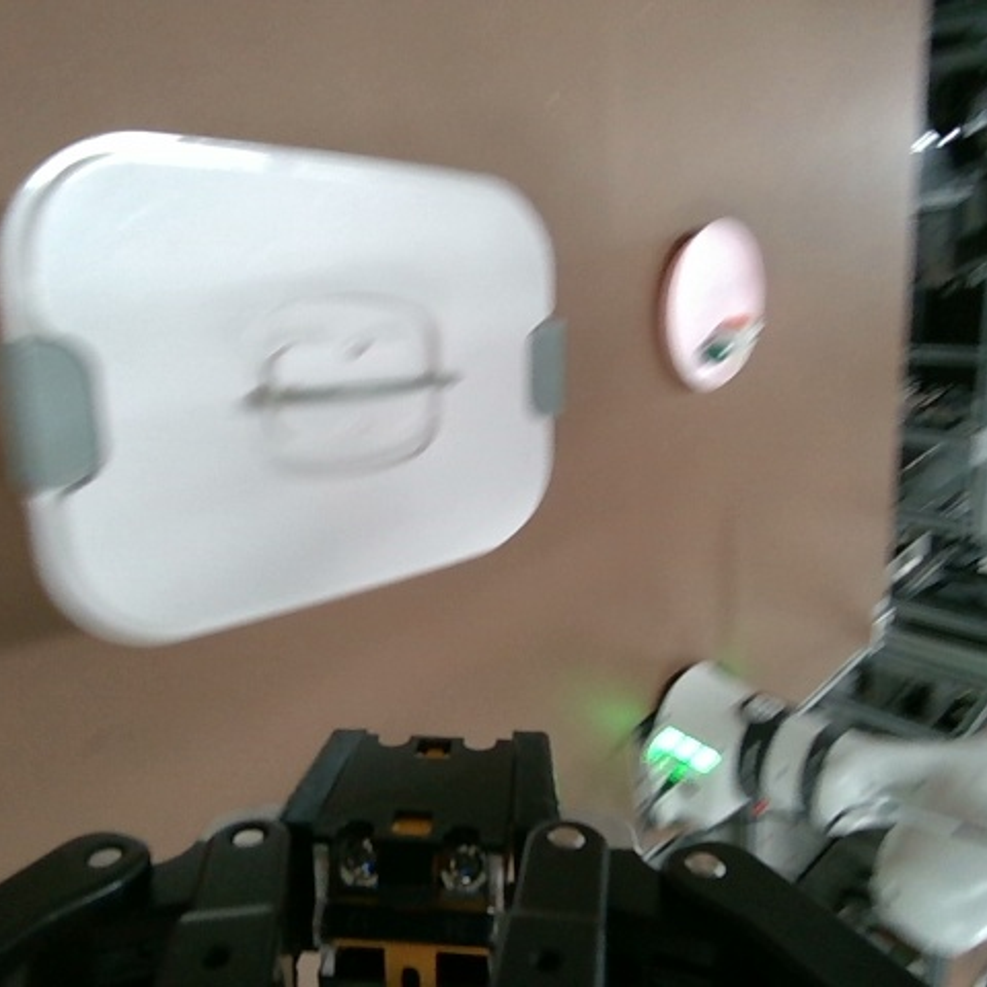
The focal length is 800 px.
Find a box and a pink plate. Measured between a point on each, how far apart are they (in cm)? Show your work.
Box: at (274, 371), depth ≈ 41.1 cm
Pink plate: at (712, 305), depth ≈ 91.7 cm
Offset across the image ≈ 40.4 cm
Depth offset = 91.7 - 41.1 = 50.6 cm
Straight-line distance = sqrt(offset across the image^2 + depth offset^2) = sqrt(40.4^2 + 50.6^2) = 64.7 cm
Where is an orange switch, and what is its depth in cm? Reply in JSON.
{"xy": [418, 827], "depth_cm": 12.0}
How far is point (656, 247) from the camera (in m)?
0.850
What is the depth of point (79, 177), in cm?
33.4
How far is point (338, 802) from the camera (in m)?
0.127
